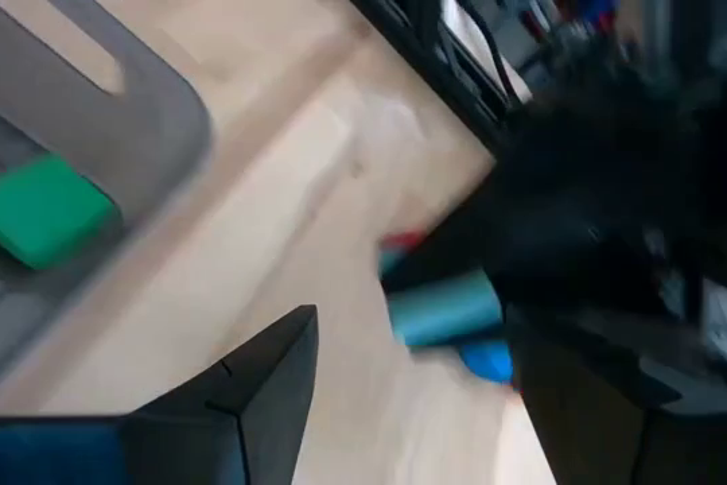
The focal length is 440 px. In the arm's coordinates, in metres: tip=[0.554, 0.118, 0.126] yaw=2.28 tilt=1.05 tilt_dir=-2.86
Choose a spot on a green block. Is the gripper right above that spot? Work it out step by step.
Green block: at (37, 208)
Spot straight below the gripper: (224, 402)
Gap right in the image: about -0.090 m
Gap up in the image: about 0.049 m
Image right, in the arm's axes = (cos(yaw), sin(yaw)) = (cos(2.28), sin(2.28)) = (-0.651, 0.759)
Image up, in the arm's axes = (-sin(yaw), cos(yaw)) = (-0.759, -0.651)
Move = gap right * image right + gap up * image up = -0.090 * (-0.651, 0.759) + 0.049 * (-0.759, -0.651) = (0.021, -0.100) m
Goal = tip + move = (0.554, 0.118) + (0.021, -0.100) = (0.575, 0.018) m
Distance to move = sqrt(0.021^2 + (-0.100)^2) = 0.102 m
Lined up (within 0.02 m)? 0.102 >= 0.02, so no
